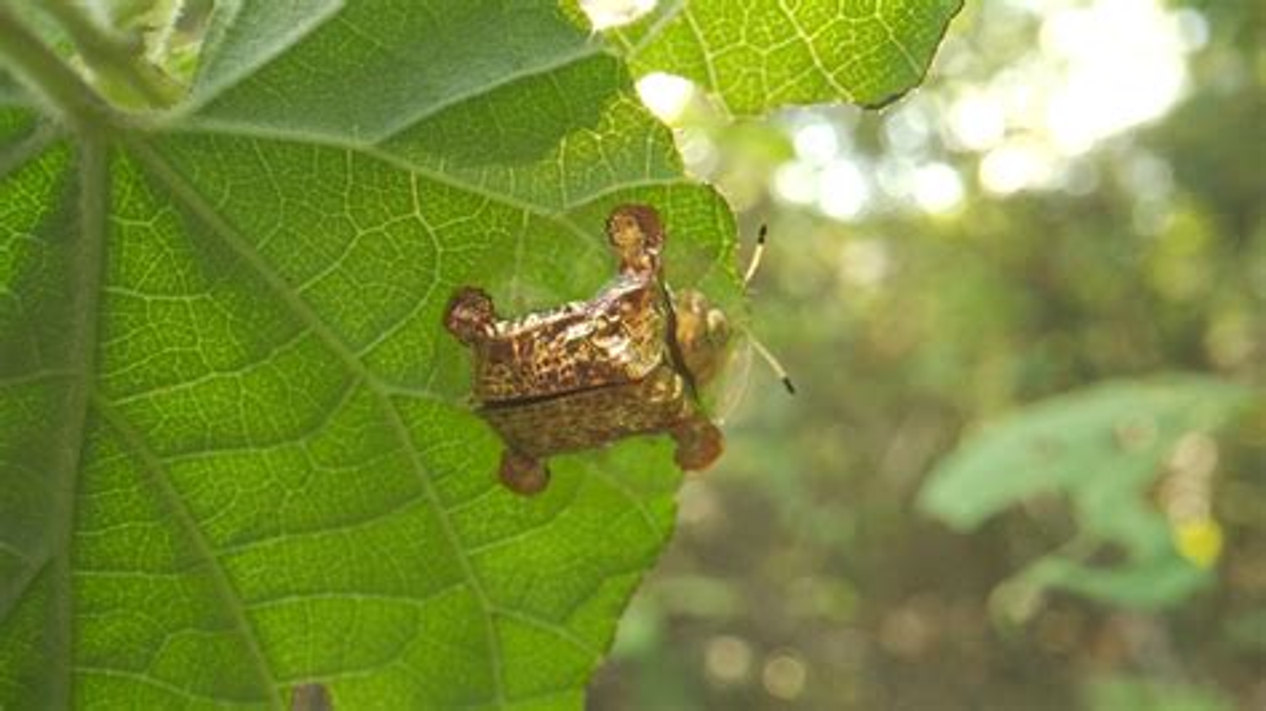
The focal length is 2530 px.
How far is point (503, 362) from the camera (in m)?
0.094
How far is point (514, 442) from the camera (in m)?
0.096
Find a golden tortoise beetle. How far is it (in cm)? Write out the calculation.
Location: (596, 362)
Endpoints: (476, 402), (754, 268)
Apparent size = sqrt((754 - 476)^2 + (402 - 268)^2) = 309 px
Physical size: about 1.2 cm
Depth = focal length * physical size / apparent size = 2530 * 1.2 / 309 = 9.8 cm
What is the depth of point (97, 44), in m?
0.087
